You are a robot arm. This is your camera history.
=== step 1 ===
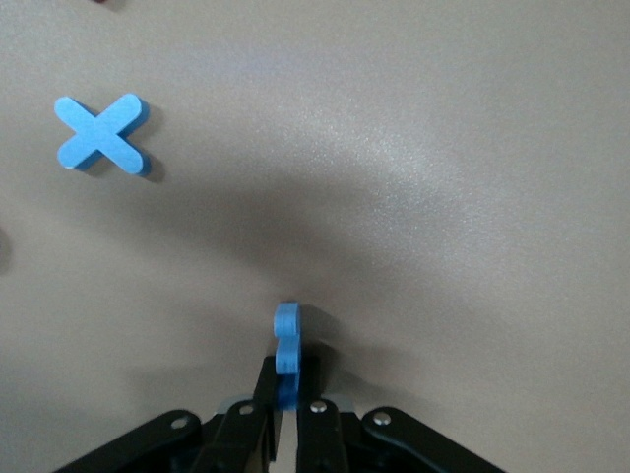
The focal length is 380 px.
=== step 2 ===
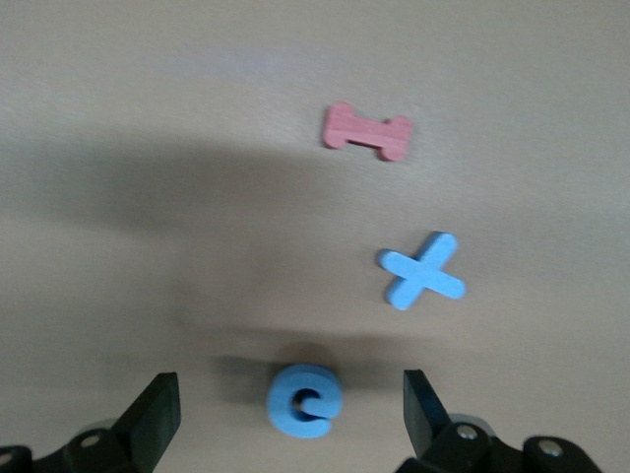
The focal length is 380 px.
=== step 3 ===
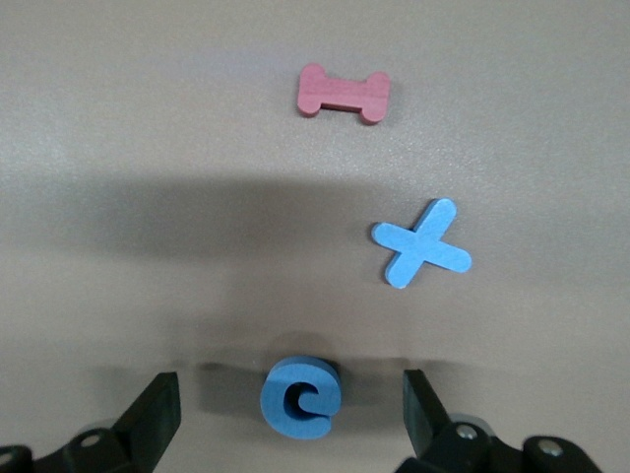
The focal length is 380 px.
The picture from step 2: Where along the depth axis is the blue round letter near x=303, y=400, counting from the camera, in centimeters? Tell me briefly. Somewhere near 16.3 centimetres.
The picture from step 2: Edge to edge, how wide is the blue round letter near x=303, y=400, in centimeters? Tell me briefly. I'd say 3.2 centimetres.
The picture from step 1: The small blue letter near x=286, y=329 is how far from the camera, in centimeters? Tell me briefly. Around 14.0 centimetres.
